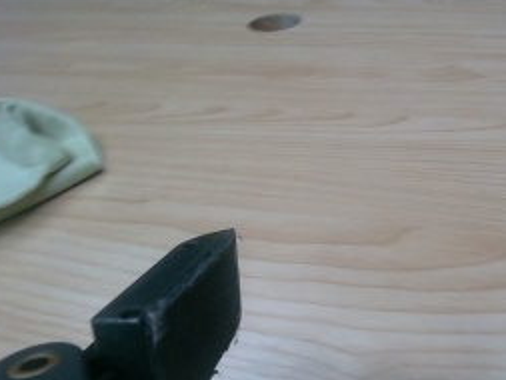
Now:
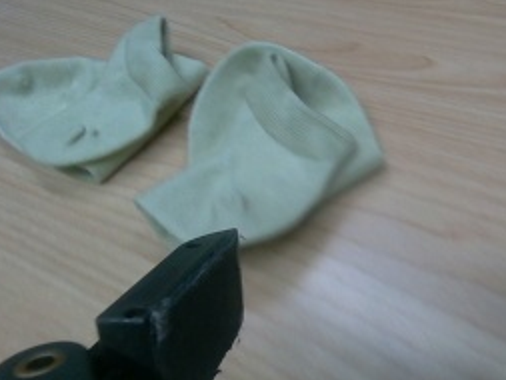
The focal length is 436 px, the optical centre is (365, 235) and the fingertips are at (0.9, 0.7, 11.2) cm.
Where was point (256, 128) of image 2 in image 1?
out of view
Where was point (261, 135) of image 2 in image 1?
out of view
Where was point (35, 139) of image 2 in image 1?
out of view
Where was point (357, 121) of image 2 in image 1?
[83, 144]
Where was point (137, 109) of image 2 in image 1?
out of view
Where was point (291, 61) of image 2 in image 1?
[28, 110]
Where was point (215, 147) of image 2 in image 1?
out of view
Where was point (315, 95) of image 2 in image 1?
[51, 132]
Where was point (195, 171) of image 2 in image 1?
out of view
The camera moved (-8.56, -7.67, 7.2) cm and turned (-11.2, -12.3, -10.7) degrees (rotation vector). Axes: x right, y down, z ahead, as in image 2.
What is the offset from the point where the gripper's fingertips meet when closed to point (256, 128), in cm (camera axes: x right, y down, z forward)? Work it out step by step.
Same point in image 1: out of view, so can't triangulate
Depth ≈ 17.7 cm
Right of the camera = (x − centre x) × depth ÷ focal length = (256 − 365) × 17.7 ÷ 436 = -4.4 cm
Down from the camera = (y − centre y) × depth ÷ focal length = (128 − 235) × 17.7 ÷ 436 = -4.3 cm
From the fingertips = (right, down, depth) − fingertips = (-4.4, -4.3, 17.7) − (0.9, 0.7, 11.2) = (-5.3, -5.0, 6.5) cm
Between the fingers? no
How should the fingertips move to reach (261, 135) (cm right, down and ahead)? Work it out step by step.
Same point in image 1: out of view, so can't triangulate
Depth ≈ 17.4 cm
Right of the camera = (x − centre x) × depth ÷ focal length = (261 − 365) × 17.4 ÷ 436 = -4.2 cm
Down from the camera = (y − centre y) × depth ÷ focal length = (135 − 235) × 17.4 ÷ 436 = -4.0 cm
From the fingertips = (right, down, depth) − fingertips = (-4.2, -4.0, 17.4) − (0.9, 0.7, 11.2) = (-5.1, -4.7, 6.2) cm
Between the fingers? no
